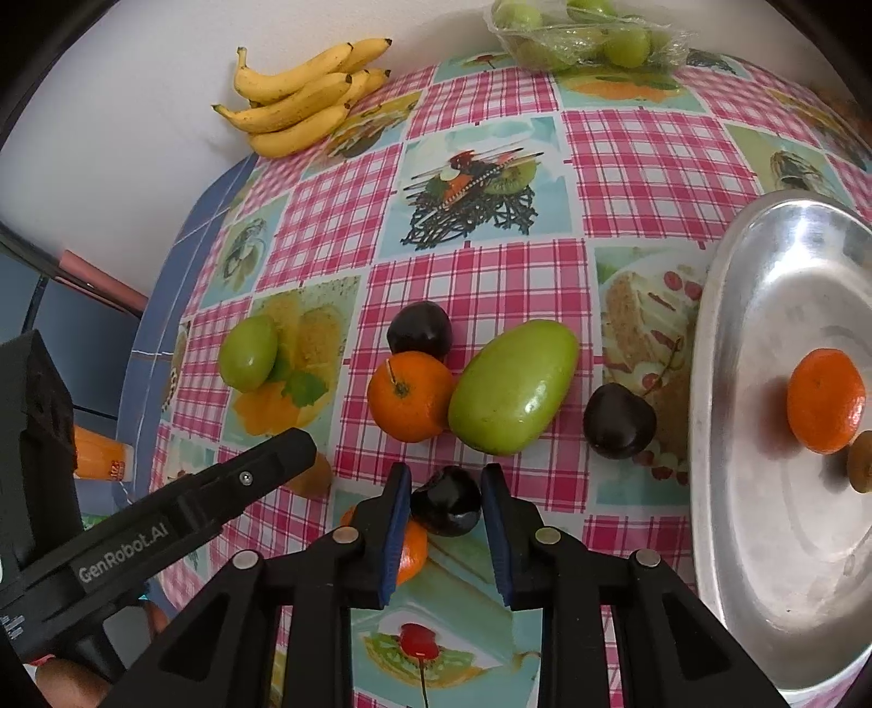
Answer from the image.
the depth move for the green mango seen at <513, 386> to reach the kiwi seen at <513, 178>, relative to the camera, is farther
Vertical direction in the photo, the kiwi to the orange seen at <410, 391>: down.
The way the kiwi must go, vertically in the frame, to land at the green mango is down.
